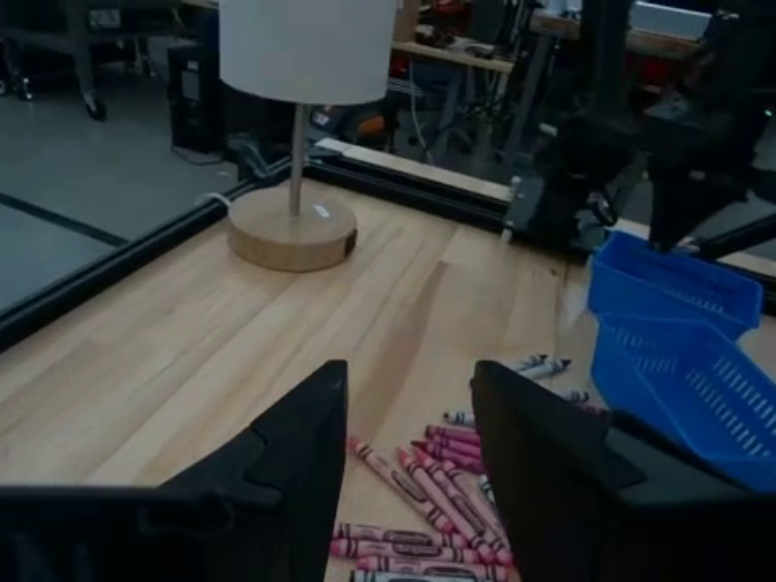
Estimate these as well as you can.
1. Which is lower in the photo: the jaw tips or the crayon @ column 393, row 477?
The crayon @ column 393, row 477.
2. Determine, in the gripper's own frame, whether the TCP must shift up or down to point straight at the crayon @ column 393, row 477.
down
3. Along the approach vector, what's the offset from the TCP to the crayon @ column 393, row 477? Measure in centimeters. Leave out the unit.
18.2
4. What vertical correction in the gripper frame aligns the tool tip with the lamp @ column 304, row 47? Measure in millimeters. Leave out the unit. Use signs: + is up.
100
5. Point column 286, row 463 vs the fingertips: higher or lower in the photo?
Lower.
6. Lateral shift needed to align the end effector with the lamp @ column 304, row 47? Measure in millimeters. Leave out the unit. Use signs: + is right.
-62
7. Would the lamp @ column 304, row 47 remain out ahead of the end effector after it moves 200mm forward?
Yes.
